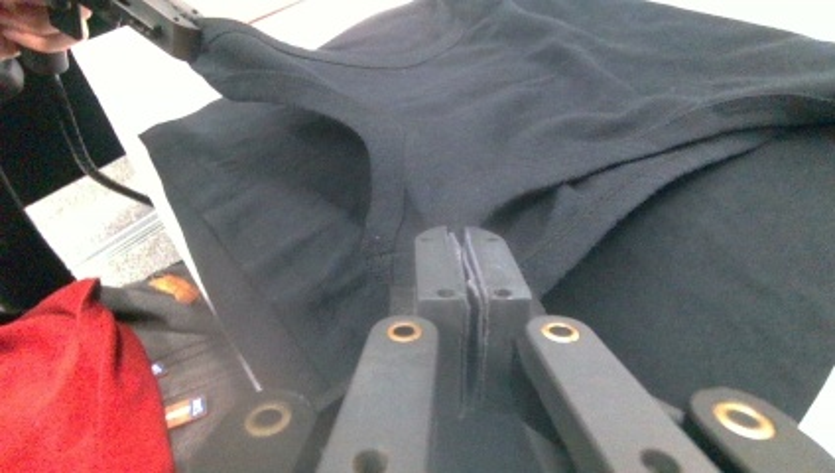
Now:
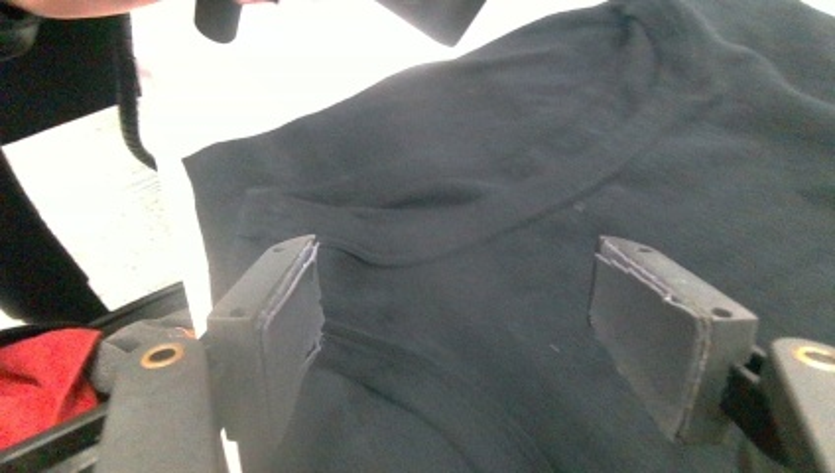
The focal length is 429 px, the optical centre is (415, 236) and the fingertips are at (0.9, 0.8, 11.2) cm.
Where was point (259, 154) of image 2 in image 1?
[191, 130]
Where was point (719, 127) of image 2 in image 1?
[484, 39]
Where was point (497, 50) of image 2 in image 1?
[352, 34]
